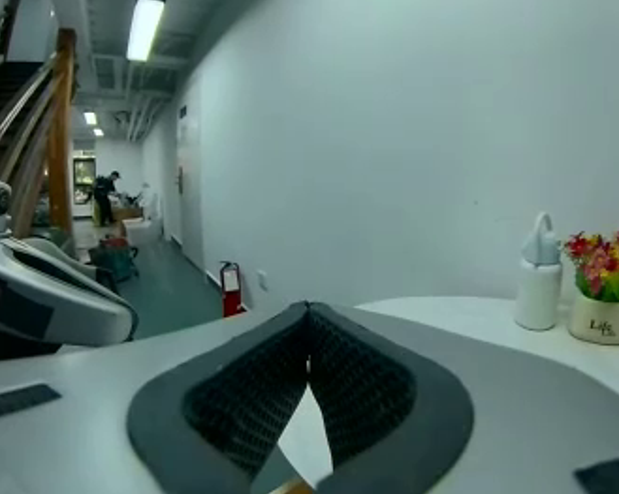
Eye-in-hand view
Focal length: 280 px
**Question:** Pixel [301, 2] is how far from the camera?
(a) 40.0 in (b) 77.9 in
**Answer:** a

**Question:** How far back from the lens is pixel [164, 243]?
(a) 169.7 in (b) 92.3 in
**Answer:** a

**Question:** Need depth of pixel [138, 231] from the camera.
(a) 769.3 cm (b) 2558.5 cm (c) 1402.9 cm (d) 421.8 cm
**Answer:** d

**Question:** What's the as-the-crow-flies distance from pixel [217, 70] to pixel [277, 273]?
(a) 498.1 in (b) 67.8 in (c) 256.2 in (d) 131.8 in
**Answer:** b

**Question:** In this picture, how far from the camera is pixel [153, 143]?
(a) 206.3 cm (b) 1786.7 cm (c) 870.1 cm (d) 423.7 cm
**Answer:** d

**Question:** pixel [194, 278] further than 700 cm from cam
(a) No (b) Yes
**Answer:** a

